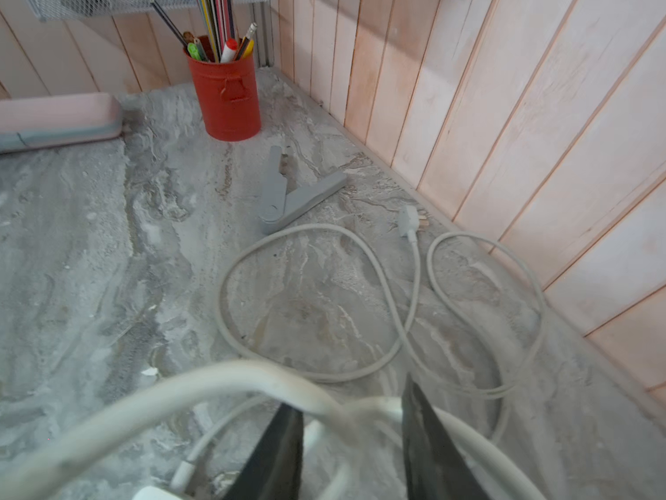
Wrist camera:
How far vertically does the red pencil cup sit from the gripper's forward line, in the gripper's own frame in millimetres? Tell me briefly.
78 millimeters up in the wrist view.
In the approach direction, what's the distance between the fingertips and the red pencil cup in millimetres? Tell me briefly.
Roughly 399 millimeters ahead of the tips.
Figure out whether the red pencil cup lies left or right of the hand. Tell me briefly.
My answer: left.
